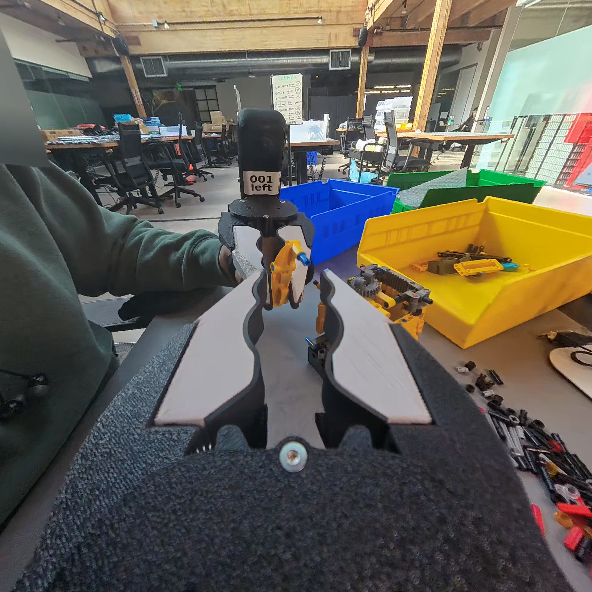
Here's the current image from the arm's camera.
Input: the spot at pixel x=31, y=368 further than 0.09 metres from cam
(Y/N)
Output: Y
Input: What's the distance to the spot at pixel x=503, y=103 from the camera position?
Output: 4.4 metres
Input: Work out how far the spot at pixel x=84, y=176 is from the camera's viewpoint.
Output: 3.0 metres
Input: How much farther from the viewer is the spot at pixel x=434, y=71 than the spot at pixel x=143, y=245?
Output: 3.7 metres
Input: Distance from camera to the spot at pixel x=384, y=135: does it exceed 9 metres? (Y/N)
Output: N
